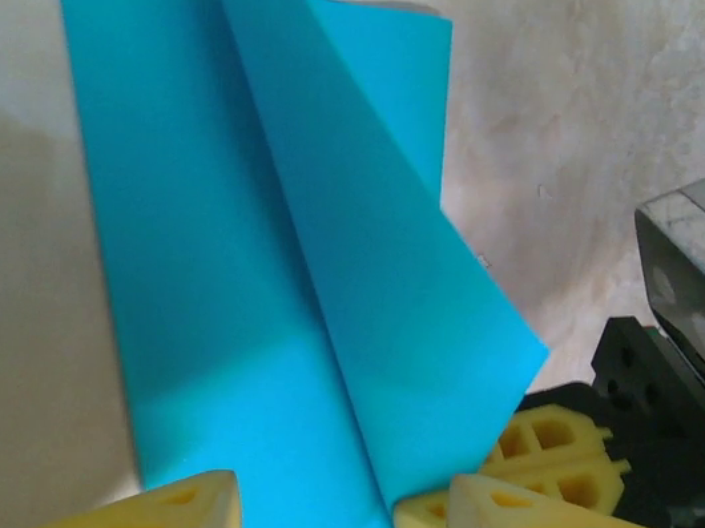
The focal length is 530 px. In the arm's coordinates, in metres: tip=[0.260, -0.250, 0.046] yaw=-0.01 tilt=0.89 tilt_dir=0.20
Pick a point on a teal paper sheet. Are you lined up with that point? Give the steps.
Teal paper sheet: pixel (319, 346)
Going straight down, the gripper lands at: (231, 438)
Gap right in the image ≈ 0.027 m
Gap up in the image ≈ 0.014 m
Image right, in the arm's axes = (cos(yaw), sin(yaw)) = (cos(-0.01), sin(-0.01)) = (1.000, -0.010)
Image up, in the arm's axes = (-sin(yaw), cos(yaw)) = (0.010, 1.000)
Move = gap right × image right + gap up × image up = 0.027 × (1.000, -0.010) + 0.014 × (0.010, 1.000) = (0.027, 0.014) m
Goal = tip + move = (0.260, -0.250) + (0.027, 0.014) = (0.287, -0.236) m
Distance to move = √(0.027² + 0.014²) = 0.030 m
Lined up (within 0.02 m)? 0.030 ≥ 0.02, so no
